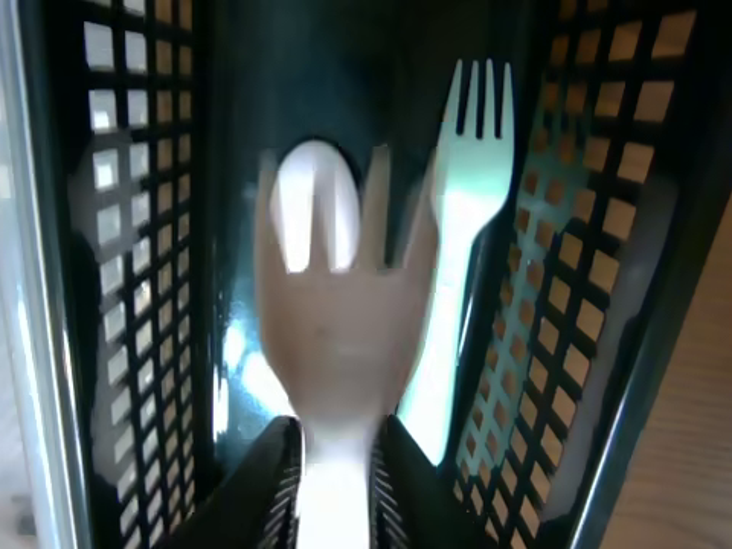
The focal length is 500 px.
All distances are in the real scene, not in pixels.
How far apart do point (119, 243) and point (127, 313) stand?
0.062ft

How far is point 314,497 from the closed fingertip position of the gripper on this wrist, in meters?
0.013

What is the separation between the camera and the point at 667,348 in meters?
0.108

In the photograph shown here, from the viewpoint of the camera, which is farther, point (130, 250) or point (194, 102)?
point (194, 102)

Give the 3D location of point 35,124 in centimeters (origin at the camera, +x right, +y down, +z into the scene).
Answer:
(-5.4, -2.5, 7.7)

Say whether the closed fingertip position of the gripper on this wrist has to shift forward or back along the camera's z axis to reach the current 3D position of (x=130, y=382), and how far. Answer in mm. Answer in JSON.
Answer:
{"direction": "forward", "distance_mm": 30}

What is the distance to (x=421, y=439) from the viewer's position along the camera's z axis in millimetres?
199

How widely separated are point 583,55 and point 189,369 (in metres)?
0.154

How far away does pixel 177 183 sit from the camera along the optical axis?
0.458ft

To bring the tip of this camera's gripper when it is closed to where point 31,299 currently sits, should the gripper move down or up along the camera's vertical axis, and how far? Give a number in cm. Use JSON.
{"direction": "up", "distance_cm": 3.0}

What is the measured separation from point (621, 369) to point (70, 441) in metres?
0.118

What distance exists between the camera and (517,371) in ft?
0.498

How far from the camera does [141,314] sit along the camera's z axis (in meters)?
0.126

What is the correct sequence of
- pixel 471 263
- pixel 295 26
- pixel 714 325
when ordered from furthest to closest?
1. pixel 714 325
2. pixel 471 263
3. pixel 295 26

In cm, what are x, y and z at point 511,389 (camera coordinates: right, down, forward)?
(4.4, 3.5, 15.4)

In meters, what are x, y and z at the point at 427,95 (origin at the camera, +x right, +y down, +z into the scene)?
(0.020, -0.058, 0.160)

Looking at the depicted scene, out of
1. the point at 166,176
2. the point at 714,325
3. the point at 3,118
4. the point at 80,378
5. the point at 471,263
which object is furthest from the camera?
the point at 714,325

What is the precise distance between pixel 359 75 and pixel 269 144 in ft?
0.120

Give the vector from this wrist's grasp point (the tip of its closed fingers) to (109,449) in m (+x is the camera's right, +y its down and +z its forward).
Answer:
(-0.056, 0.008, 0.022)

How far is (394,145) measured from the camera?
0.165m

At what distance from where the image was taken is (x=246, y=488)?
0.223 feet

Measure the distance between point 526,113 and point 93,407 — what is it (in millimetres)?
144

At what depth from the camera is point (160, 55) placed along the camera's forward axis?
0.385 ft

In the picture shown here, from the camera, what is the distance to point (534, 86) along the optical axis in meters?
0.151

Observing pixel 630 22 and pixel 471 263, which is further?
pixel 471 263

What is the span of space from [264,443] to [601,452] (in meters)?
0.078

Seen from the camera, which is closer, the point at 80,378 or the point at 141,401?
the point at 80,378
